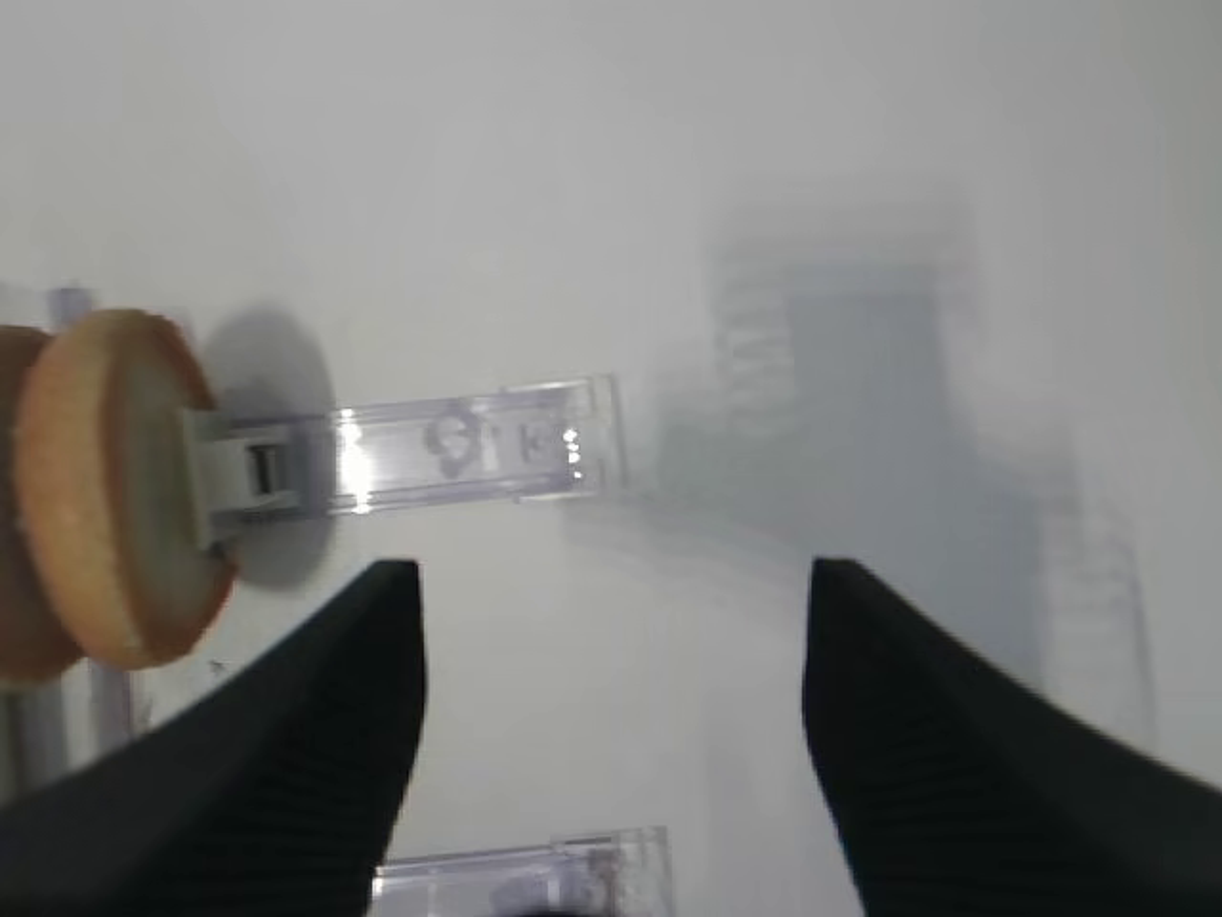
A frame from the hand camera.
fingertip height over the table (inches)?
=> 7.2
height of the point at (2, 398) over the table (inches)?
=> 2.9
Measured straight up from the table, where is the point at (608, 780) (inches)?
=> 0.0
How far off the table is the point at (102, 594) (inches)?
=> 3.5
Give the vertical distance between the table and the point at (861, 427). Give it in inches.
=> 0.0
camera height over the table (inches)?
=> 11.9
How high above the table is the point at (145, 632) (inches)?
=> 3.1
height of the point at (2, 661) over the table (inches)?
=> 3.1
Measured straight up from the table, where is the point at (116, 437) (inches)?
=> 3.4
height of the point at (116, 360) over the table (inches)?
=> 3.1
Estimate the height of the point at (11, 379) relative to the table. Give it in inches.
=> 2.8
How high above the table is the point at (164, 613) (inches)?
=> 2.6
